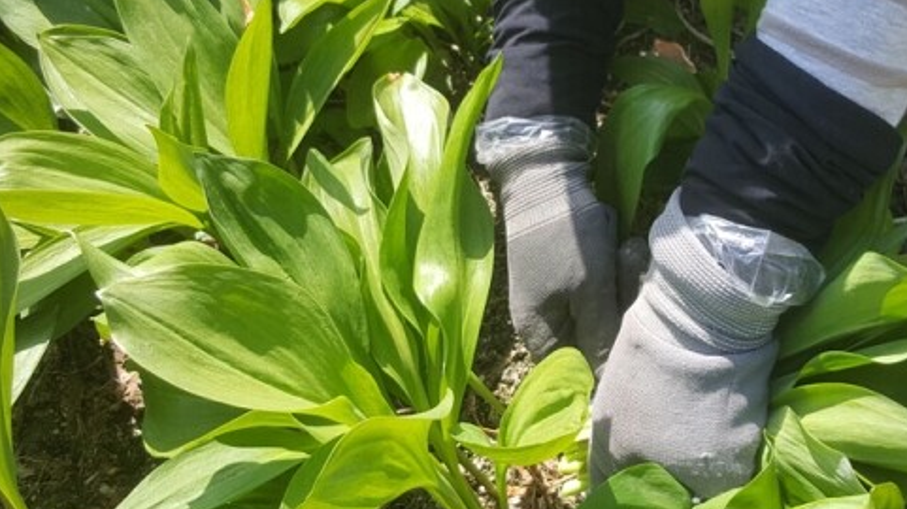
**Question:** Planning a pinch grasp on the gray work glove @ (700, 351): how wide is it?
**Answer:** From the image, the width of the gray work glove @ (700, 351) is estimated at 3.4 inches.

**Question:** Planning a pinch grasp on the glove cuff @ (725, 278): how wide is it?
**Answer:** From the image, the width of the glove cuff @ (725, 278) is estimated at 3.6 inches.

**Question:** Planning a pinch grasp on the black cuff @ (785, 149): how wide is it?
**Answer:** From the image, the width of the black cuff @ (785, 149) is estimated at 4.4 inches.

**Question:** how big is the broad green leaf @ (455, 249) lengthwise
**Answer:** In the real world, the longest dimension of the broad green leaf @ (455, 249) is about 7.4 inches.

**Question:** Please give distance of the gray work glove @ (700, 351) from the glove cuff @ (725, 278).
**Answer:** The vector from the gray work glove @ (700, 351) to the glove cuff @ (725, 278) has a length of 1.8 inches.

